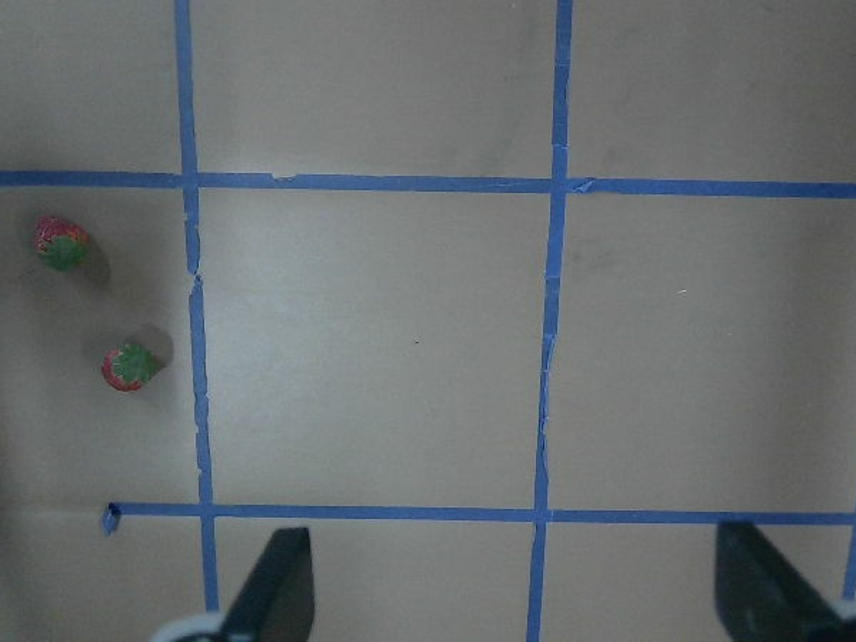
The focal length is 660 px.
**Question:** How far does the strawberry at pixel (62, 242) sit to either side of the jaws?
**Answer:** Left 26.7 centimetres

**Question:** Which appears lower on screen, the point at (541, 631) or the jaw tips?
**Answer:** The point at (541, 631)

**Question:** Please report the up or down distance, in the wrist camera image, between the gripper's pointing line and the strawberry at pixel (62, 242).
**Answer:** Up 6.8 centimetres

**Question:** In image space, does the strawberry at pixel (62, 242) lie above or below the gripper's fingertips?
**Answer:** Above

